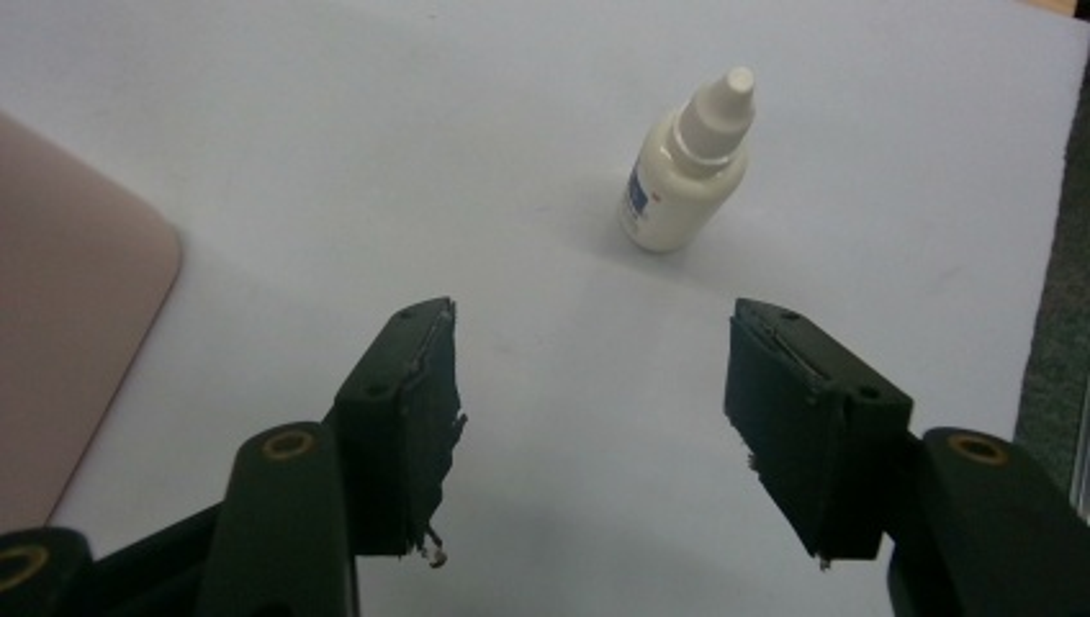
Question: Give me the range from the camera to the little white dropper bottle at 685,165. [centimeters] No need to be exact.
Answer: 16 cm.

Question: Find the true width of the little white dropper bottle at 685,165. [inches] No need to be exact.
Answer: 1 in.

